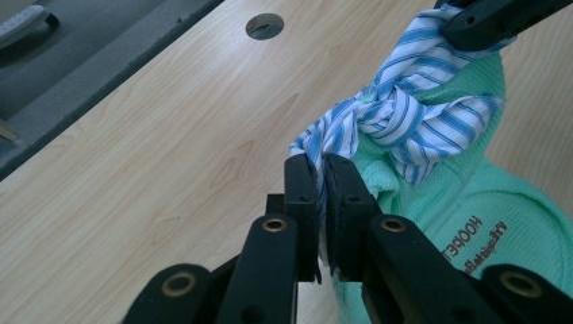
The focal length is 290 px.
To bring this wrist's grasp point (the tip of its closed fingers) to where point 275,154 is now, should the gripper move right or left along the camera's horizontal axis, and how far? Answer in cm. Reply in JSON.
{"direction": "left", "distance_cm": 2.1}

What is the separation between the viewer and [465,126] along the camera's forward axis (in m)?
0.111

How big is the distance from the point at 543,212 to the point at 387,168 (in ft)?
0.578

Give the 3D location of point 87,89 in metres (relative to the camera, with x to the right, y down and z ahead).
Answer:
(-0.781, -0.284, 1.138)

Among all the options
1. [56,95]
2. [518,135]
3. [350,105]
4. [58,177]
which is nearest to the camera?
[350,105]

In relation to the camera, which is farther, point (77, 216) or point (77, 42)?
point (77, 42)

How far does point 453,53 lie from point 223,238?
21.1 cm

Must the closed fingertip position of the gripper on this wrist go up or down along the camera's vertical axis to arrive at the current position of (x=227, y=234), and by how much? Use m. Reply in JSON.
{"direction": "down", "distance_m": 0.054}

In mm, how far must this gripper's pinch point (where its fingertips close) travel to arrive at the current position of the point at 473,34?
88

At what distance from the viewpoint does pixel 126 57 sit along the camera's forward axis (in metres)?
1.189

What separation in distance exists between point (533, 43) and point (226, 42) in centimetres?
33.5

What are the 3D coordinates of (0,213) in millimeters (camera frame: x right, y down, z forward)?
(-284, 51, 289)

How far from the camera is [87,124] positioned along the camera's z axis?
32.6cm

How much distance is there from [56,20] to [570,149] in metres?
1.809

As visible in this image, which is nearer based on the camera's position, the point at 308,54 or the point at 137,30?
the point at 308,54

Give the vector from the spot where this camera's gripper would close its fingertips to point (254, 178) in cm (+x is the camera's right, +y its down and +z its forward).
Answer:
(-3.9, 0.8, 15.9)

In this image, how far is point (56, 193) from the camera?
0.957 ft

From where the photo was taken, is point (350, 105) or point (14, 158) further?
point (14, 158)

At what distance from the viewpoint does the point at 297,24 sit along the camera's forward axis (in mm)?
358

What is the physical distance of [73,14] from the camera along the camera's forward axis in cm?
136.9

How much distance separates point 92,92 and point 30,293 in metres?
1.095

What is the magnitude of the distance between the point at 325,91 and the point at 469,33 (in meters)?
0.196

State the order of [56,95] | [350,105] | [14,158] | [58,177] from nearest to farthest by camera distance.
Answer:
[350,105] < [58,177] < [14,158] < [56,95]

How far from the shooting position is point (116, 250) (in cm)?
25.8

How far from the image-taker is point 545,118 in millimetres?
264

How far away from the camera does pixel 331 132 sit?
0.096 m

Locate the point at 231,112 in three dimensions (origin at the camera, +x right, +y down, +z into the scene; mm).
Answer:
(-58, -52, 310)
